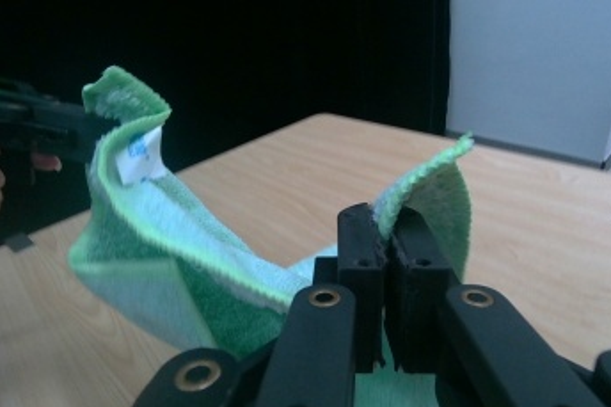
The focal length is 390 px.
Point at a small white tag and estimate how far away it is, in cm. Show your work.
Location: (141, 166)
Edge pixels: (136, 138), (147, 179)
Apparent size = sqrt((147 - 136)**2 + (179 - 138)**2) = 42 px
Actual size ~ 1.7 cm
Depth = focal length * actual size / apparent size = 390 * 1.7 / 42 = 15.8 cm
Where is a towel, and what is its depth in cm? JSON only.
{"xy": [157, 256], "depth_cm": 12.3}
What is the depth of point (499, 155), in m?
0.533
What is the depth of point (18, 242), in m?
0.466
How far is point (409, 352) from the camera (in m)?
0.079
